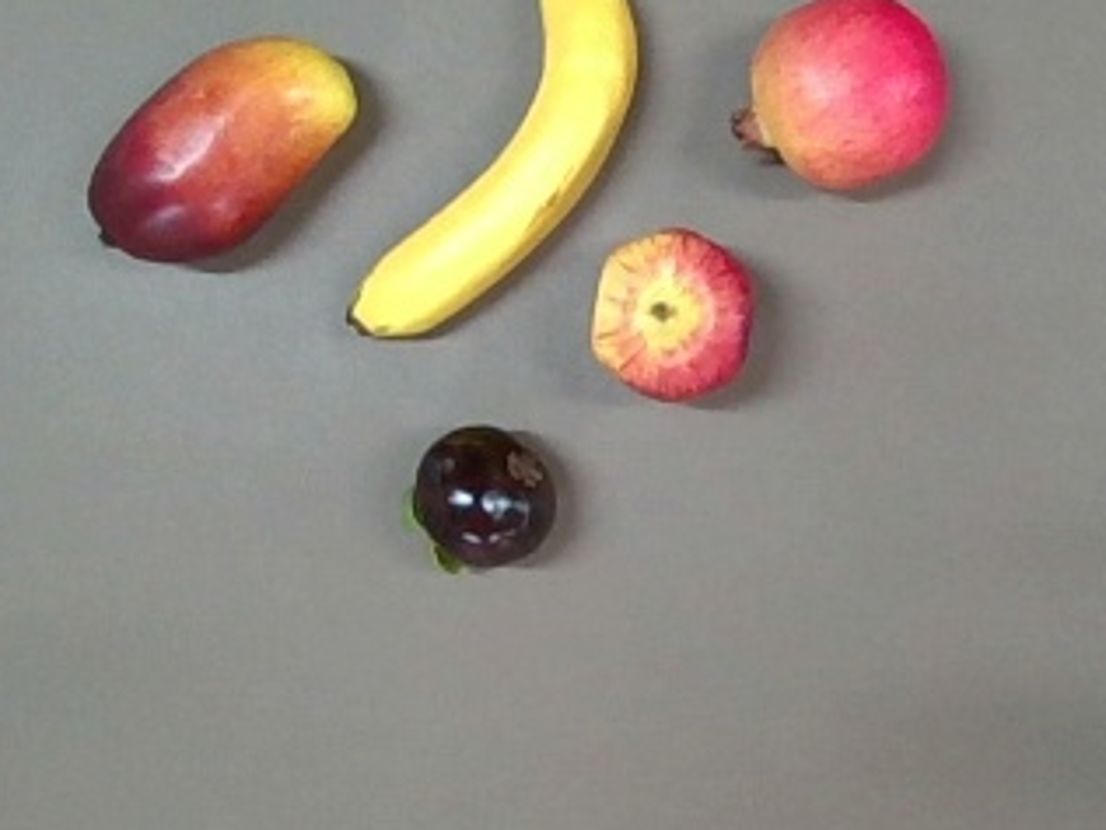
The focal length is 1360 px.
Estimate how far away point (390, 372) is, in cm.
60.8
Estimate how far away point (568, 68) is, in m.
0.554
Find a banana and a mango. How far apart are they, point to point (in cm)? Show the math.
Banana: at (547, 166), depth ≈ 55.7 cm
Mango: at (229, 138), depth ≈ 54.6 cm
Gap across the image ≈ 12.8 cm
Depth gap = 55.7 - 54.6 = 1.1 cm
Distance = √(gap across the image² + depth gap²) = √(12.8² + 1.1²) = 12.8 cm
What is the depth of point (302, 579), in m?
0.621
